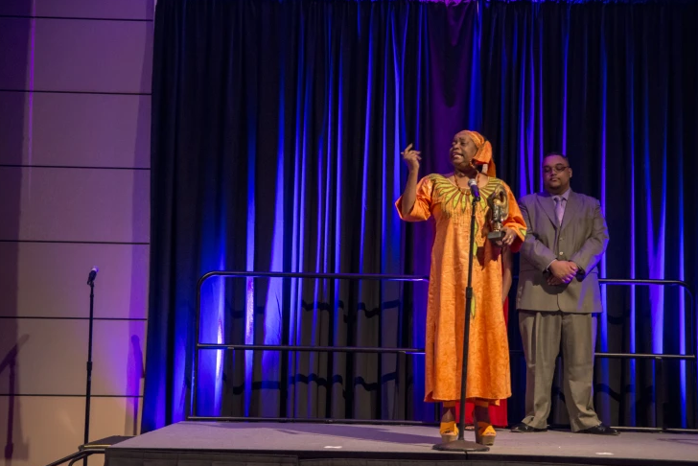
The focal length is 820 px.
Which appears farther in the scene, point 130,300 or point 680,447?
point 130,300

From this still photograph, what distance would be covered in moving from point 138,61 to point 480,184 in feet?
9.02

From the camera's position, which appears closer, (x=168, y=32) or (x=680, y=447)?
(x=680, y=447)

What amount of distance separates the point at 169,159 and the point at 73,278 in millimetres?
1009

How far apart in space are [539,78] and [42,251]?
11.3 feet

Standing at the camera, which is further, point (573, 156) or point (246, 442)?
point (573, 156)

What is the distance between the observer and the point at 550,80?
5.36m

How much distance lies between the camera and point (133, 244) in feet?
17.7

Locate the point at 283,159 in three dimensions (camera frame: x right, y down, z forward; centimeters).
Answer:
(-43, -47, 531)

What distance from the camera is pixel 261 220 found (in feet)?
17.2

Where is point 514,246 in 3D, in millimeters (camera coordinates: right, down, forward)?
(786, 66, 3899)

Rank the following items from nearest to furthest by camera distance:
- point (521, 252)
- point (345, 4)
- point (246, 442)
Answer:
point (246, 442) < point (521, 252) < point (345, 4)

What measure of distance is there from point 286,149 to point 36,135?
5.42ft

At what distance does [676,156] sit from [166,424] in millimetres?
3655

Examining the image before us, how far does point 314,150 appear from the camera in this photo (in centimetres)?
531

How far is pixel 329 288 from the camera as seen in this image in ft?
17.1

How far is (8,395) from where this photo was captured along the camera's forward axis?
5.24 m

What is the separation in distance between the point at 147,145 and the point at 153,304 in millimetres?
1070

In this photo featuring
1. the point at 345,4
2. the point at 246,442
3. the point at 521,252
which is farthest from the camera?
the point at 345,4

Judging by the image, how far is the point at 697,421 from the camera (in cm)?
480

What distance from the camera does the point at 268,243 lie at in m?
5.25

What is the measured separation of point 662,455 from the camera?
358cm

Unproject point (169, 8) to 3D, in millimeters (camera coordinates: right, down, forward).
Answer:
(-1172, -1465, 5346)
